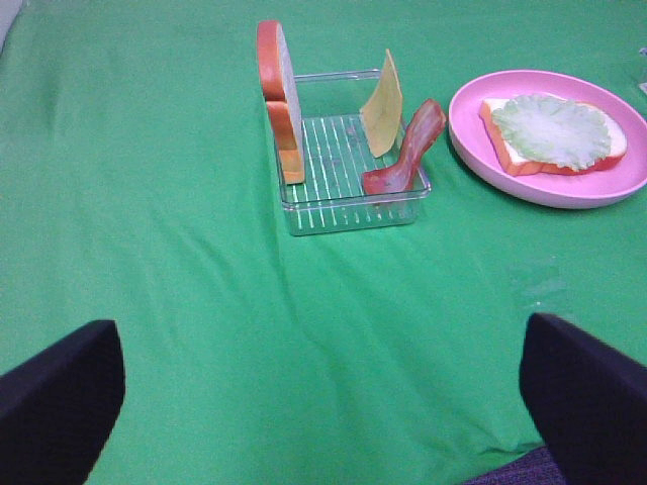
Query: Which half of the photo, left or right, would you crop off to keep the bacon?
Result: Left.
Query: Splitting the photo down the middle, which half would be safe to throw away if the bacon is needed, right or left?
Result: Left.
